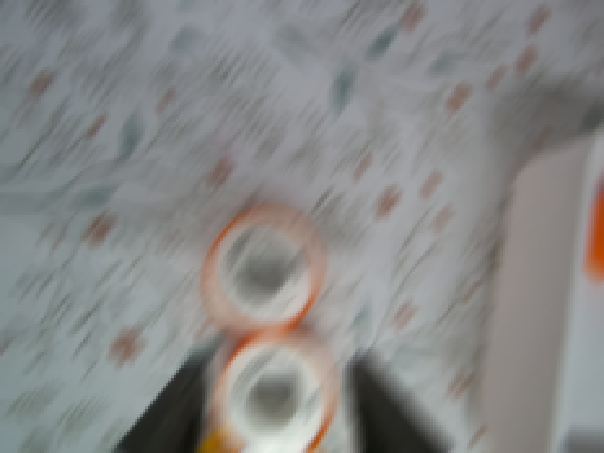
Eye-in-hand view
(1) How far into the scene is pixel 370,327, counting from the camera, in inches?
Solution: 8.0 inches
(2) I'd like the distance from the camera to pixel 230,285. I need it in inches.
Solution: 6.7 inches
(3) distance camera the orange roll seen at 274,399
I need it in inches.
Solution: 7.5 inches
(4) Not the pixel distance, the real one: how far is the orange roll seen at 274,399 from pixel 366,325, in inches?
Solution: 3.1 inches
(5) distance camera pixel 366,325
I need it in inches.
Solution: 8.0 inches
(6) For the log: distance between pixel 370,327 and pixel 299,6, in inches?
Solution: 9.3 inches
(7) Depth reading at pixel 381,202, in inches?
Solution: 8.3 inches
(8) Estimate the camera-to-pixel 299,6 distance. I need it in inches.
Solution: 8.4 inches
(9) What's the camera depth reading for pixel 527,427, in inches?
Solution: 6.3 inches
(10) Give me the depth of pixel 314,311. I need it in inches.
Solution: 7.8 inches
